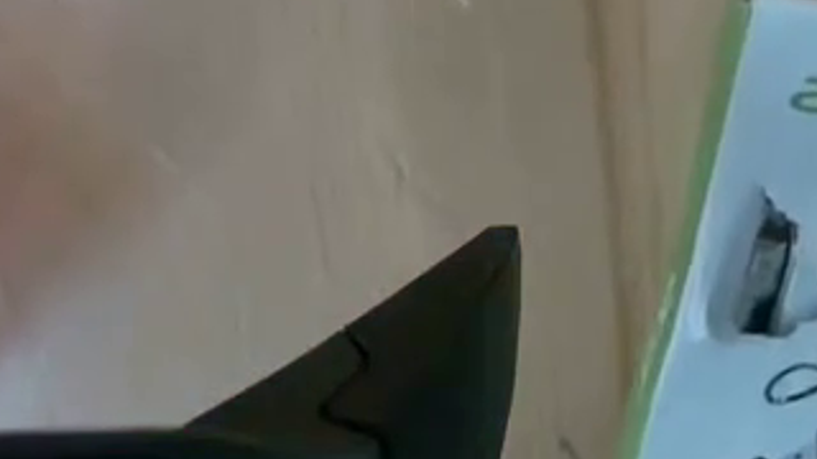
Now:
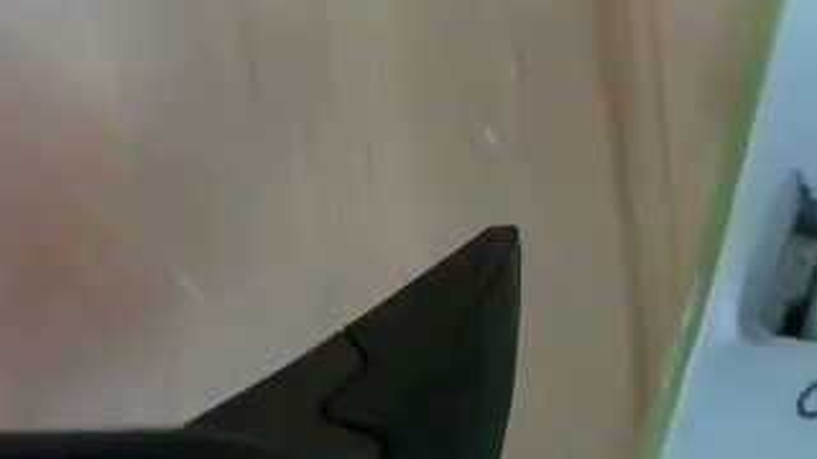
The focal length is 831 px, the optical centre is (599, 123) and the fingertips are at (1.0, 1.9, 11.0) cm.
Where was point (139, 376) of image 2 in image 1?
[124, 258]
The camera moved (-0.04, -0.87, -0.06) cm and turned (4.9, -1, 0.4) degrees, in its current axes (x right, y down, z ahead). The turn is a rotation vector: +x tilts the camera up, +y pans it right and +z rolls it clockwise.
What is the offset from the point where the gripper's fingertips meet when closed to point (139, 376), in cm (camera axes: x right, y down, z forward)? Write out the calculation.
In image 1: (124, 258)
Lens distortion: small
With the camera's turn undone = (124, 258) rotated by (-4.9, 1, -0.4) degrees = (136, 334)
Shift in y = 334 - 376 = -42 px
Pixels from centre = 334 - 123 = 211 px
Depth = (focal length * move down - pixels from centre * move ahead) / shift = (831 * (-0.87) - 211 * (-0.06)) / (-42) = (-722.97 - (-12.66)) / (-42) = -710.31 / (-42) = 16.9 cm
Right of the camera: about -9.5 cm
Down from the camera: about 5.2 cm
Offset = (right, down, depth) - fingertips = (-9.5, 5.2, 16.9) - (1.0, 1.9, 11.0) = (-10.5, 3.3, 5.9) cm
Between the fingers? no
